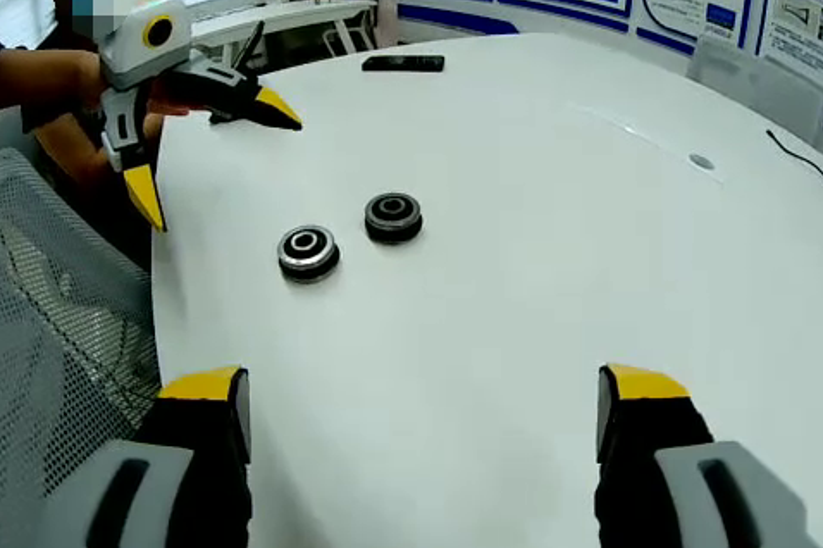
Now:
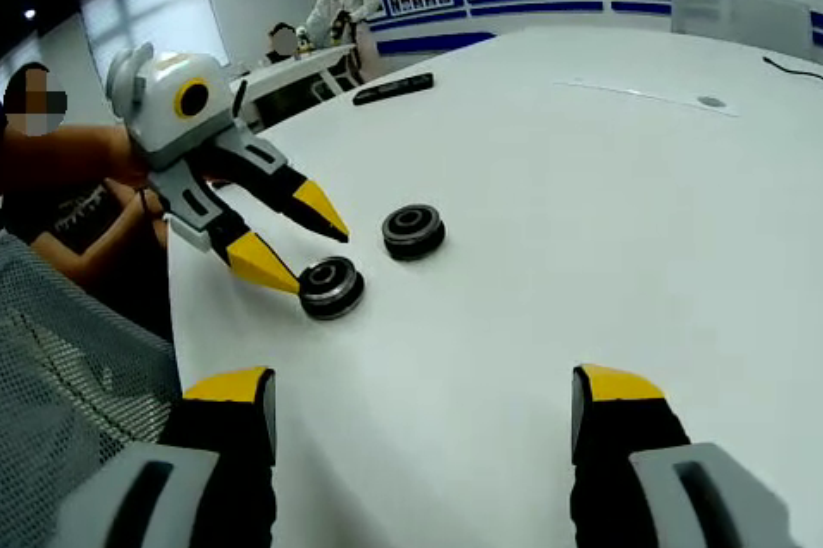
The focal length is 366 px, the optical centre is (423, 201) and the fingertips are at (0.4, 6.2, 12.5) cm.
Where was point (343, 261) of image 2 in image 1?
[324, 231]
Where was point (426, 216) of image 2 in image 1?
[408, 207]
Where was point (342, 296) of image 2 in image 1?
[319, 265]
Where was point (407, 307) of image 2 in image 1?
[379, 288]
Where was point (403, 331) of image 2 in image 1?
[369, 310]
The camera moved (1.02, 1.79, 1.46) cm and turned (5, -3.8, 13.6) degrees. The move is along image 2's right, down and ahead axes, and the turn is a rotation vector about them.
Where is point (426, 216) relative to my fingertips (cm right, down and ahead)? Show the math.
In image 1: (408, 207)
Lens distortion: small
Without the rotation = (408, 207) rotated by (-5, 3.8, -13.6) degrees = (438, 239)
Shift in y = 239 - 216 = 23 px
Pixels from centre = 239 - 201 = 38 px
Depth = (focal length * move down - pixels from centre * move ahead) / shift = (366 * 1.79 - 38 * 1.46) / 23 = (655.14 - 55.48) / 23 = 599.66 / 23 = 26.1 cm
Right of the camera = (x - centre x) * depth / focal length = (426 - 423) * 26.1 / 366 = 0.2 cm
Down from the camera = (y - centre y) * depth / focal length = (216 - 201) * 26.1 / 366 = 1.1 cm
From the fingertips = (right, down, depth) - fingertips = (0.2, 1.1, 26.1) - (0.4, 6.2, 12.5) = (-0.2, -5.1, 13.6) cm
Is that point where the fingertips would close? no
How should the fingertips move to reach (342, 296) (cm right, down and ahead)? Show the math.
In image 1: (319, 265)
Lens distortion: small
Without the rotation = (319, 265) rotated by (-5, 3.8, -13.6) degrees = (364, 317)
Shift in x = 364 - 342 = 22 px
Pixels from centre = 364 - 423 = -59 px
Depth = (focal length * move right - pixels from centre * move ahead) / shift = (366 * 1.02 - (-59) * 1.46) / 22 = (373.32 - (-86.14)) / 22 = 459.46 / 22 = 20.9 cm
Right of the camera: about -4.8 cm
Down from the camera: about 5.7 cm
From the fingertips = (right, down, depth) - fingertips = (-4.8, 5.7, 20.9) - (0.4, 6.2, 12.5) = (-5.2, -0.5, 8.4) cm
Is that point where the fingertips would close? no
